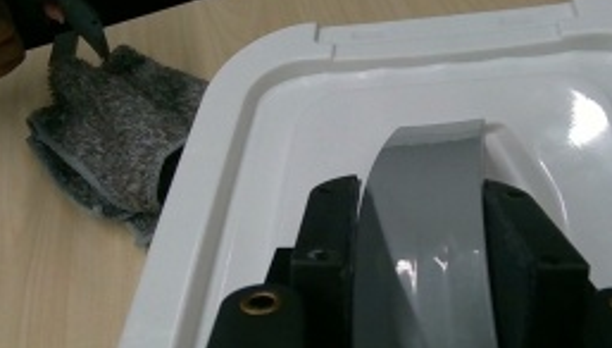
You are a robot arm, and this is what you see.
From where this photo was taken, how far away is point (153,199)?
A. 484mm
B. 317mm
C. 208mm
B.
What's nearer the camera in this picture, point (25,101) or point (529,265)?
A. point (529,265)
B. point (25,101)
A.
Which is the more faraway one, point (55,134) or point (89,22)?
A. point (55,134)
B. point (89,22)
A.
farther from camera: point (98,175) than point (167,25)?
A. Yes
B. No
B.
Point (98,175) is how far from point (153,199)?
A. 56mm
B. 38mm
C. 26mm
A.
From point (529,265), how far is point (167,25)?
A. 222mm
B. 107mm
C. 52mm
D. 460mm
D.
